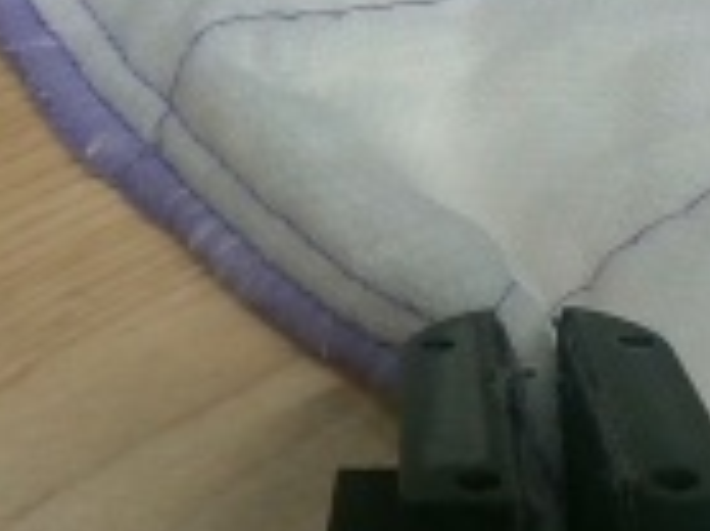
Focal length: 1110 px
Input: In the actual world, pixel 579,416 is how far from pixel 707,314? No need to be exact.
Output: 1 inch
Input: does pixel 74,482 sit further than 10 inches away from the lens
Output: no
Input: Pixel 661,370 and pixel 375,58: distance? No need to be exact.
Output: 2 inches
Input: Tell me how far into the scene pixel 707,314 sits, measured from the camera. No need to be exact.
Output: 4 inches
Input: Estimate how far pixel 74,482 lies from pixel 43,79 in the physical scene. No need to be exact.
Output: 2 inches
Input: Is pixel 579,416 more in the foreground than pixel 375,58?
Output: yes
Input: Can you see whether pixel 43,79 or pixel 569,411 is farther from the camera?
Output: pixel 43,79
Input: Range to pixel 661,370? No need to be exact.
Output: 4 inches
